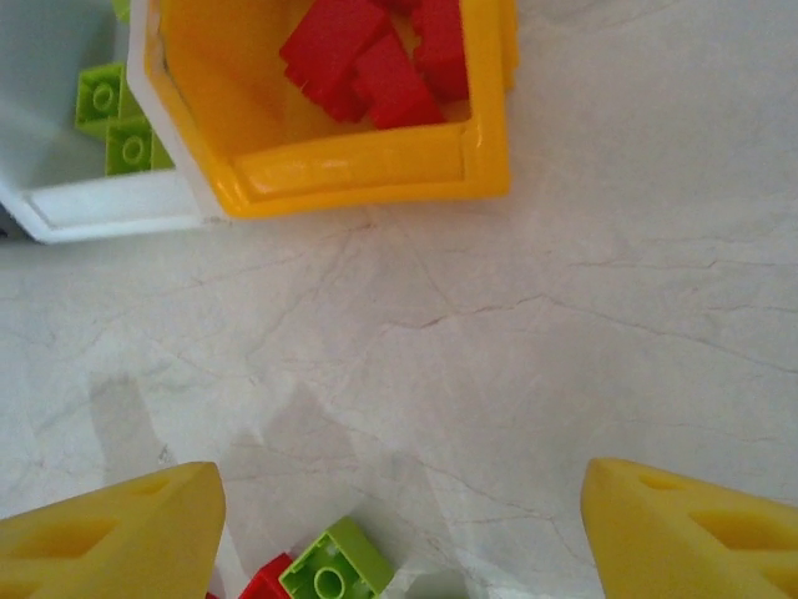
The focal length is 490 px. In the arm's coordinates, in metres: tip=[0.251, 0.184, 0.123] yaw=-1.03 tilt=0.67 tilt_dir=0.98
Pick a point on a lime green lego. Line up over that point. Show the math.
Lime green lego: pixel (106, 100)
Spot straight below the gripper: (488, 424)
Gap right in the picture ≈ -0.195 m
Gap up in the picture ≈ 0.167 m
Picture right, in the arm's axes = (cos(yaw), sin(yaw)) = (cos(-1.03), sin(-1.03)) = (0.515, -0.857)
Picture up, in the arm's axes = (-sin(yaw), cos(yaw)) = (0.857, 0.515)
Move = gap right × picture right + gap up × picture up = -0.195 × (0.515, -0.857) + 0.167 × (0.857, 0.515) = (0.043, 0.253) m
Target = tip + move = (0.251, 0.184) + (0.043, 0.253) = (0.294, 0.437) m
Distance to move = √(0.043² + 0.253²) = 0.257 m
Lined up to begin with (within 0.02 m)? 0.257 ≥ 0.02, so no
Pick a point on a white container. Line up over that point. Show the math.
White container: pixel (56, 192)
Spot straight below the gripper: (488, 424)
Gap right in the picture ≈ -0.191 m
Gap up in the picture ≈ 0.105 m
Picture right, in the arm's axes = (cos(yaw), sin(yaw)) = (cos(-1.03), sin(-1.03)) = (0.515, -0.857)
Picture up, in the arm's axes = (-sin(yaw), cos(yaw)) = (0.857, 0.515)
Move = gap right × picture right + gap up × picture up = -0.191 × (0.515, -0.857) + 0.105 × (0.857, 0.515) = (-0.008, 0.218) m
Target = tip + move = (0.251, 0.184) + (-0.008, 0.218) = (0.243, 0.402) m
Distance to move = √((-0.008)² + 0.218²) = 0.218 m
Lined up to begin with (within 0.02 m)? 0.218 ≥ 0.02, so no
